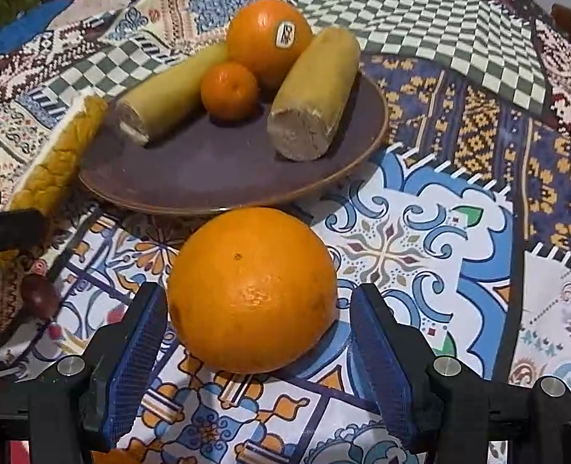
sensor-to-pixel (253,126) distance - 23.2 cm
depth at pixel (470,139) - 21.2 cm
true distance pixel (309,115) to pixel (470,139) - 10.9 cm
farther target (pixel (368,140), pixel (419,441)) - pixel (368,140)
pixel (251,191) depth estimate - 18.2 cm
